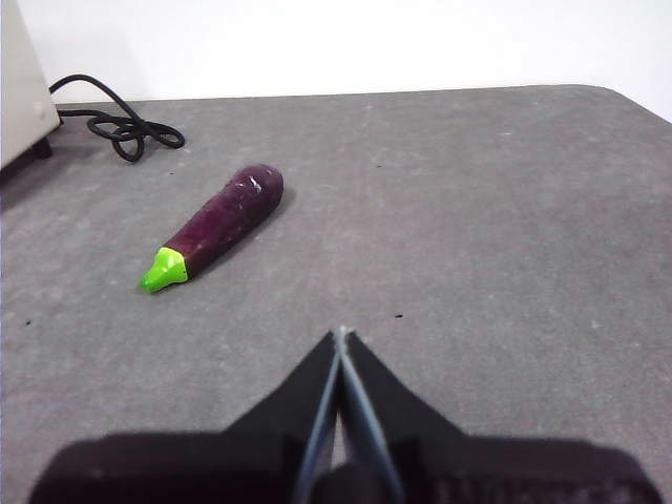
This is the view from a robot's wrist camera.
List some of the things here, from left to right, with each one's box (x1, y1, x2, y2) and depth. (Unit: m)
white appliance: [0, 0, 60, 167]; 0.509 m
black power cord: [49, 75, 185, 162]; 0.550 m
purple eggplant: [140, 165, 284, 292]; 0.391 m

